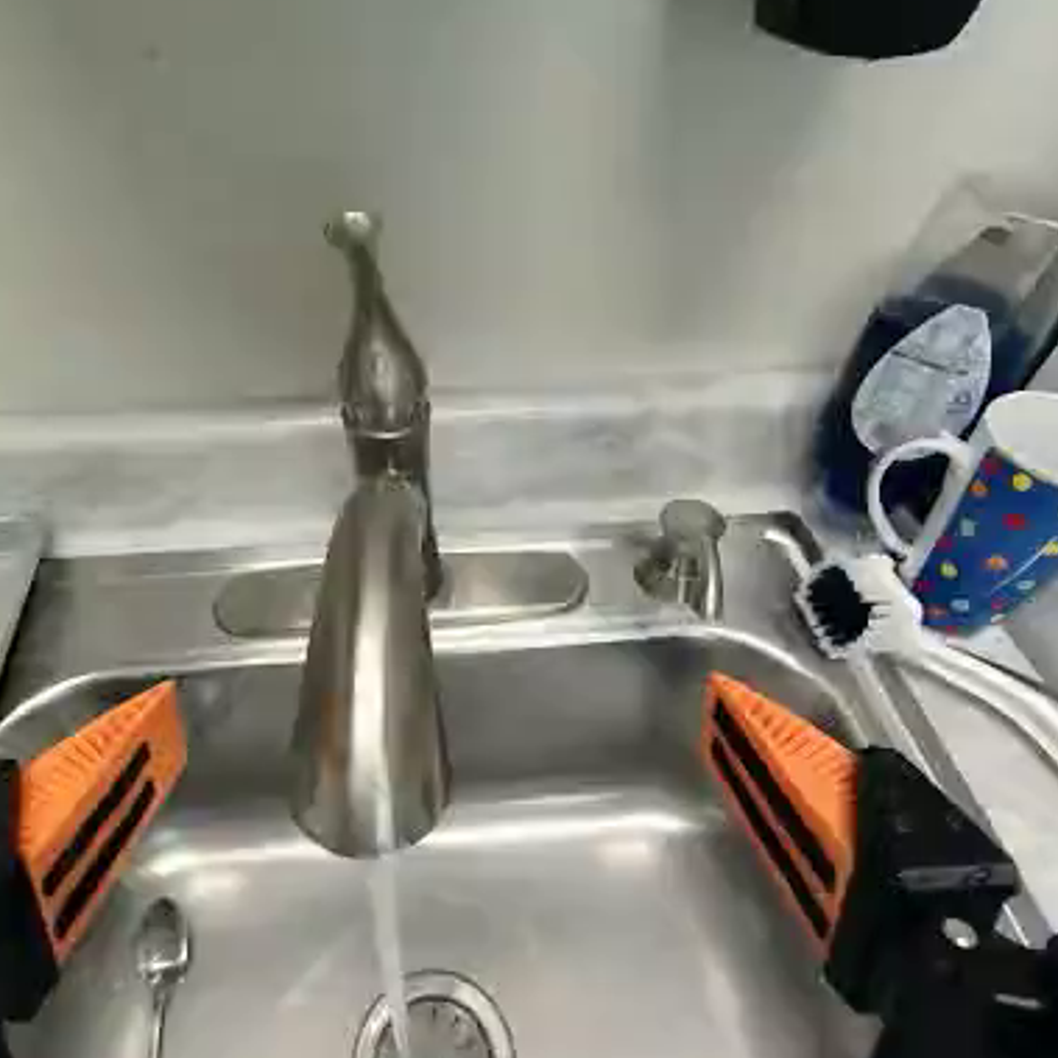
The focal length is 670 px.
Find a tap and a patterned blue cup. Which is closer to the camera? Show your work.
Tap: pixel (369, 743), depth ~ 19.5 cm
Patterned blue cup: pixel (1053, 470), depth ~ 34.7 cm
Compare the depths: 19.5 < 34.7
Answer: tap
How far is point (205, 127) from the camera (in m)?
0.338
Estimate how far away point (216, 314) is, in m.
0.414
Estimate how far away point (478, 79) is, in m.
0.332
